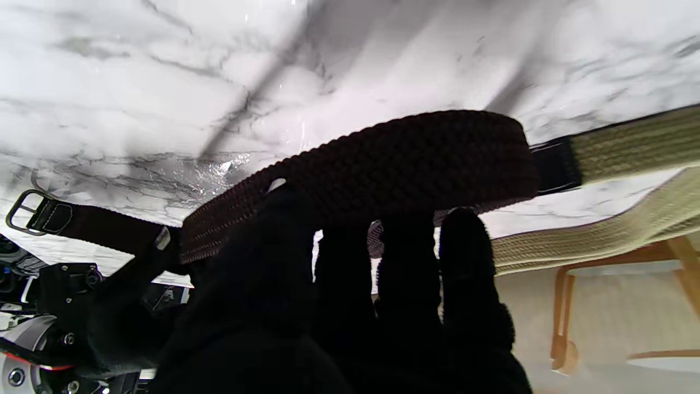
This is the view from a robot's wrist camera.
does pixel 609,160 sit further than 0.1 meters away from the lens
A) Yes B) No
A
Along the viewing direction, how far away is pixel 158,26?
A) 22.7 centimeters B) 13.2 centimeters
B
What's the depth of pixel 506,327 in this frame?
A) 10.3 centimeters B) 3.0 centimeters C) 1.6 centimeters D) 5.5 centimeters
A
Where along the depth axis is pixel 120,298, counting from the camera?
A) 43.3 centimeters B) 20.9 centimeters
B
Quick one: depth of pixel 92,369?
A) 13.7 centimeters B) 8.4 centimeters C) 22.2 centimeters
C
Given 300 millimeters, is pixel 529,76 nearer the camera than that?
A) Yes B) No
A
